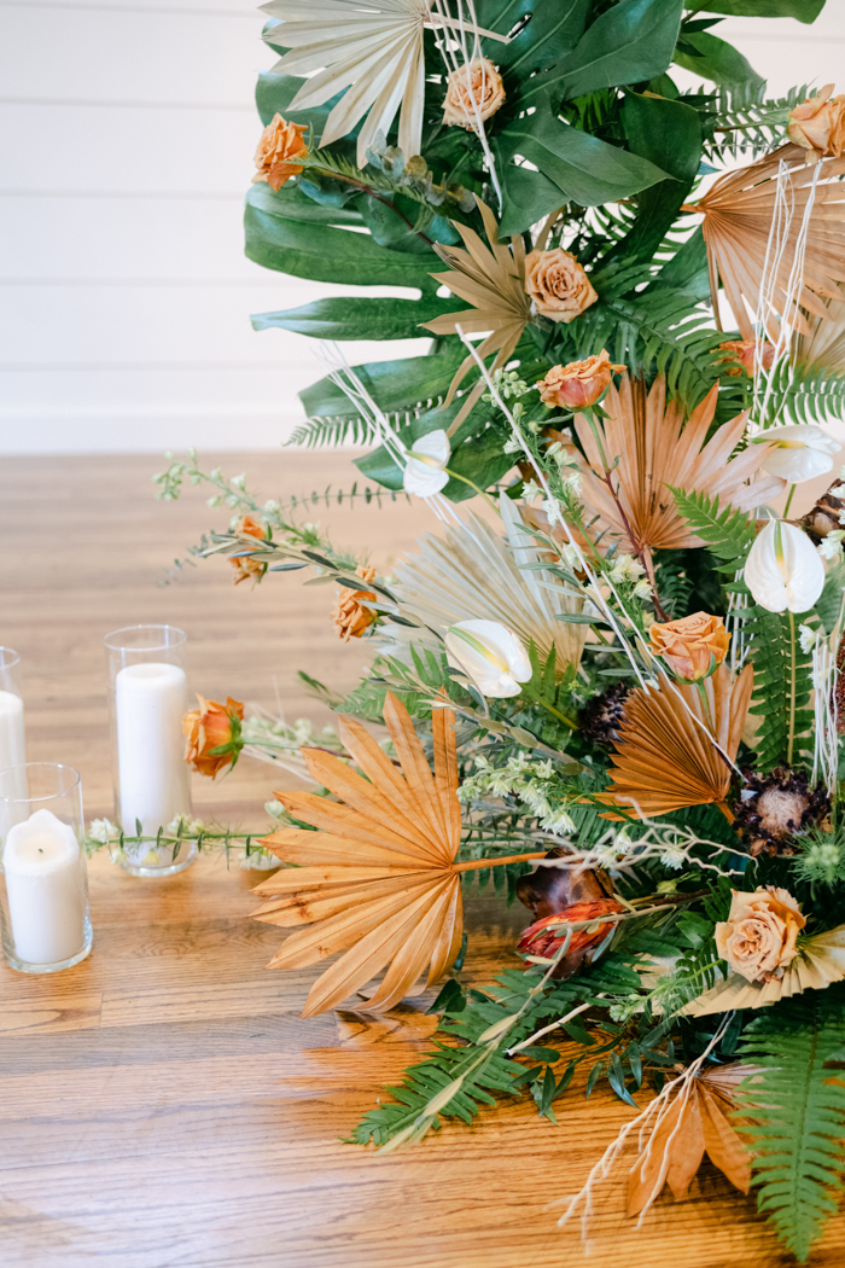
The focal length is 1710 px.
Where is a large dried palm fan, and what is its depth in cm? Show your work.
Location: (664, 465)
Opposite edges: (583, 463), (784, 483)
Size in pixels = sqrt((784 - 583)**2 + (483 - 463)**2) = 202 px
Actual size ~ 17.4 cm
Distance = focal length * actual size / size in pixels = 1710 * 17.4 / 202 = 147.3 cm
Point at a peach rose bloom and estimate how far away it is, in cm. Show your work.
Location: (761, 934)
Opposite edges: (742, 975), (779, 889)
Size in pixels = sqrt((779 - 742)**2 + (975 - 889)**2) = 94 px
Actual size ~ 7.0 cm
Distance = focal length * actual size / size in pixels = 1710 * 7.0 / 94 = 127.3 cm
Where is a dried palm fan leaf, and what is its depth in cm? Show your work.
Location: (373, 866)
Opposite edges: (337, 1004), (403, 707)
Size in pixels = sqrt((403 - 337)**2 + (1004 - 707)**2) = 304 px
Actual size ~ 24.5 cm
Distance = focal length * actual size / size in pixels = 1710 * 24.5 / 304 = 137.8 cm
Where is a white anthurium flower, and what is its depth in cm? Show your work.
Location: (785, 569)
Opposite edges: (771, 521), (794, 611)
Size in pixels = sqrt((794 - 771)**2 + (611 - 521)**2) = 93 px
Actual size ~ 7.1 cm
Distance = focal length * actual size / size in pixels = 1710 * 7.1 / 93 = 130.5 cm
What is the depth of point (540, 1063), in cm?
139.7
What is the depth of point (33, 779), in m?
1.579
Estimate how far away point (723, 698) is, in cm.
135.8
